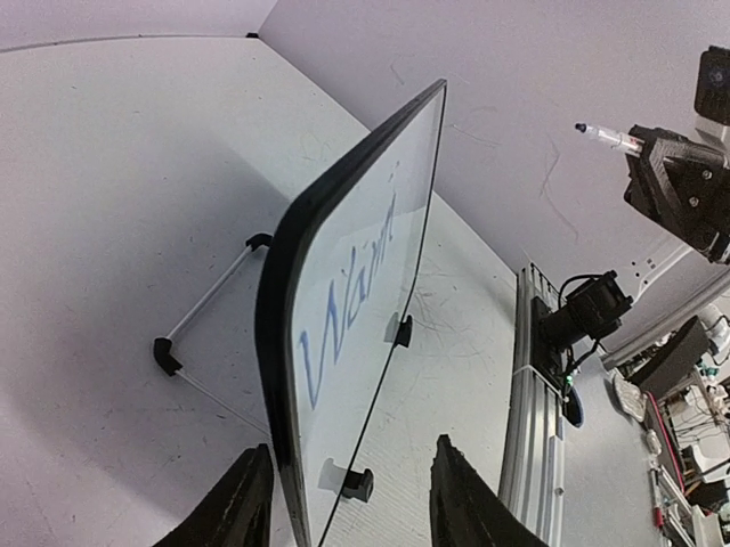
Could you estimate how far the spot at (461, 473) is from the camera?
about 0.08 m
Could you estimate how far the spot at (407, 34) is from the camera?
about 0.64 m
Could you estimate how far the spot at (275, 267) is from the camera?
about 0.06 m
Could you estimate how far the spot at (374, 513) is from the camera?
about 0.25 m
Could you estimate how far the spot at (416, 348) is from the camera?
about 0.40 m
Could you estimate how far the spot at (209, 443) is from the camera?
about 0.21 m
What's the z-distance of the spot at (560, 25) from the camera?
about 0.53 m
